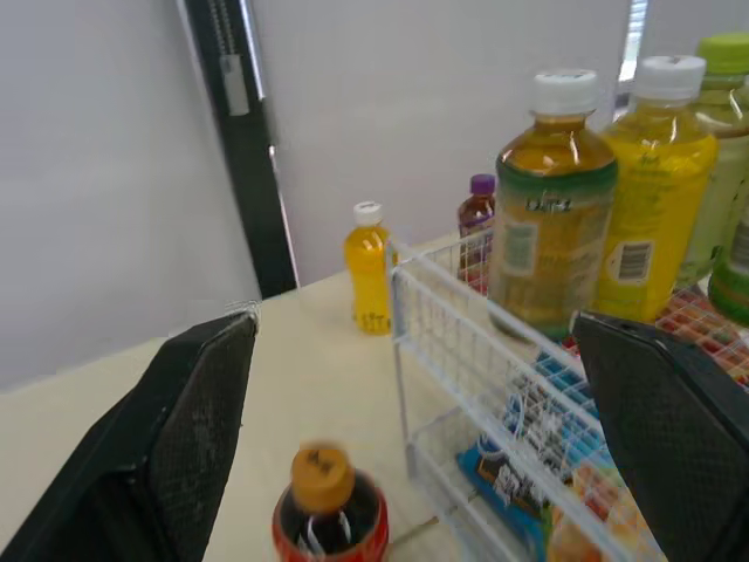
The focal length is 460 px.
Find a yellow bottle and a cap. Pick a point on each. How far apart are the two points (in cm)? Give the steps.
Yellow bottle: at (368, 239), depth ≈ 50.8 cm
Cap: at (664, 79), depth ≈ 22.5 cm
Offset across the image ≈ 16.1 cm
Depth offset = 50.8 - 22.5 = 28.3 cm
Straight-line distance = √(offset across the image² + depth offset²) = √(16.1² + 28.3²) = 32.6 cm
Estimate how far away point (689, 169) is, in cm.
23.2
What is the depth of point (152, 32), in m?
0.557
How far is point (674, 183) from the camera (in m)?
0.235
